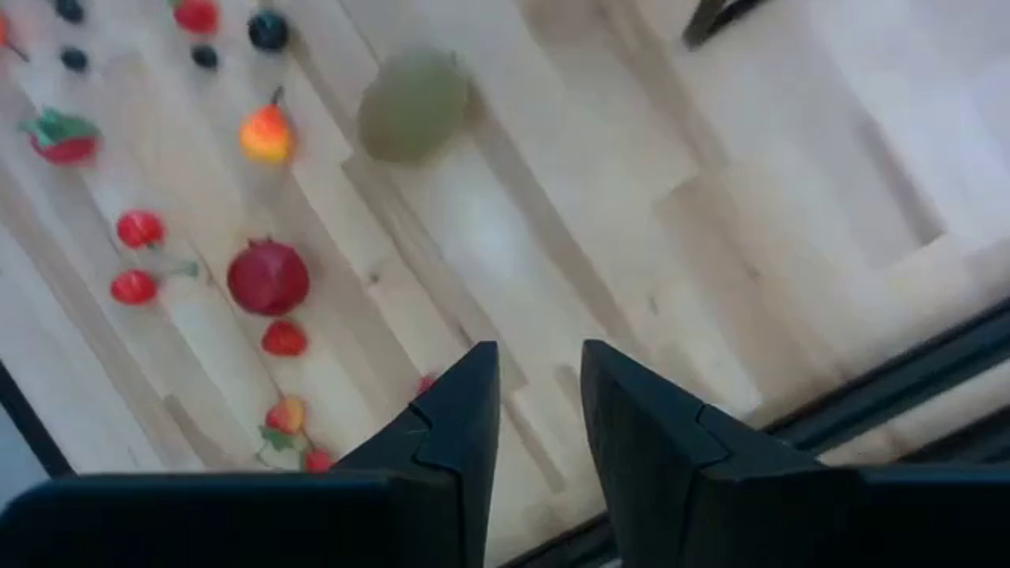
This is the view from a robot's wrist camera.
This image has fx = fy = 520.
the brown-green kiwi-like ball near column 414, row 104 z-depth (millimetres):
273
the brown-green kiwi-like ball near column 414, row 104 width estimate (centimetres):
6
